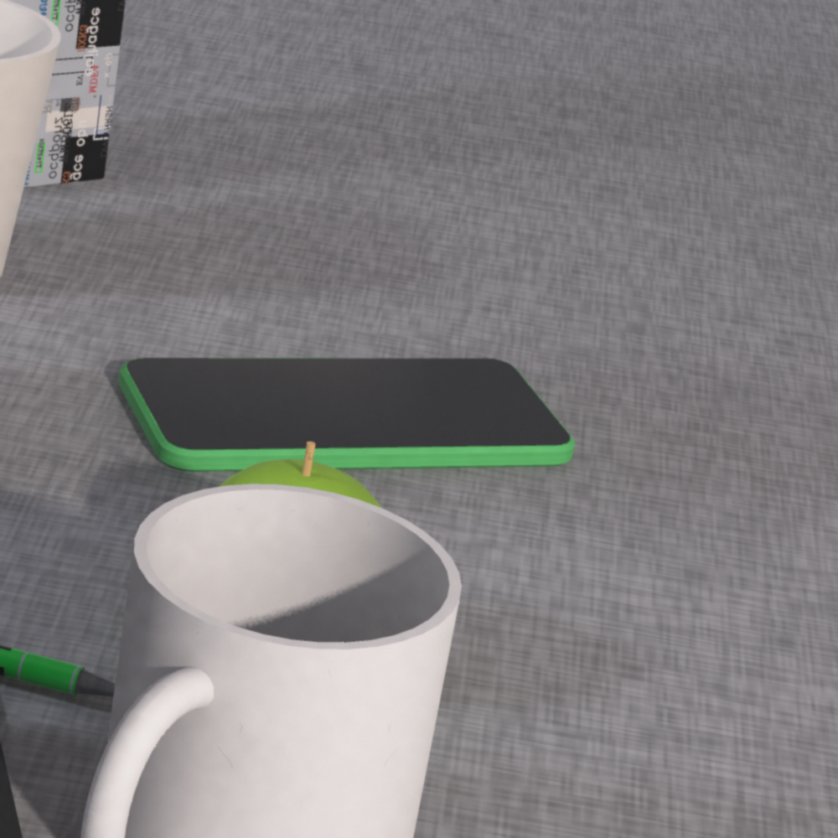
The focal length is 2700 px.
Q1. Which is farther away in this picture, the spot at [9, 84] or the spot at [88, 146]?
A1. the spot at [88, 146]

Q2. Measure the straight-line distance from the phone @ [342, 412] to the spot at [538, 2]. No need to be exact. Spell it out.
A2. five hundred seventy-one millimetres

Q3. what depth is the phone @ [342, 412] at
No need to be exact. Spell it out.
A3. nine hundred thirty-seven millimetres

